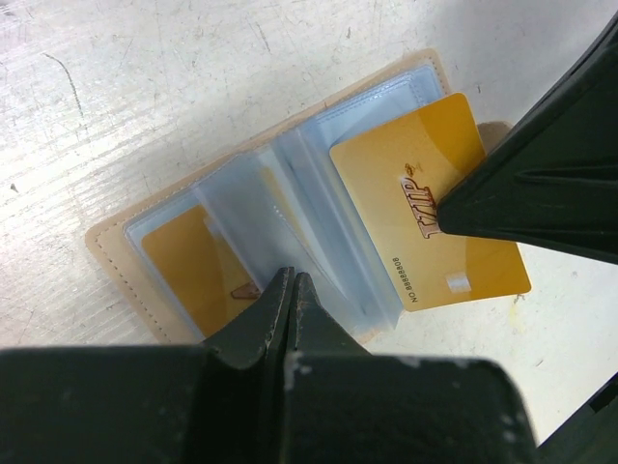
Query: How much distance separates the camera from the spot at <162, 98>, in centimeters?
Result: about 13.2 centimeters
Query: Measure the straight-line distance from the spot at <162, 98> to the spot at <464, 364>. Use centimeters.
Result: about 13.2 centimeters
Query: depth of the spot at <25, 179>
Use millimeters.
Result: about 121 millimeters
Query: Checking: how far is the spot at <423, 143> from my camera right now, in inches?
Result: about 5.4 inches
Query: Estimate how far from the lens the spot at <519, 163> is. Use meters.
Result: about 0.117 meters
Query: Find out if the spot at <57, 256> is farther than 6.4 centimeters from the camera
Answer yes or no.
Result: yes
